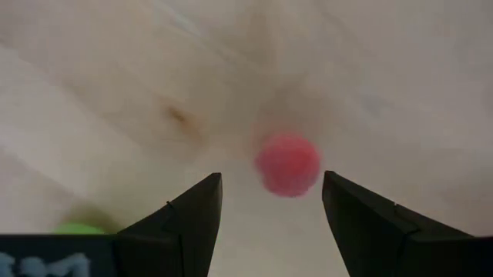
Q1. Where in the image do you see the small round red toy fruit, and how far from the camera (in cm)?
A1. <289, 163>, 14 centimeters

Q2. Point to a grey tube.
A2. I don't see the grey tube anywhere in the frame.

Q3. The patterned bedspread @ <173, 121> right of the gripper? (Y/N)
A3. No patterned bedspread in view, so I can't say.

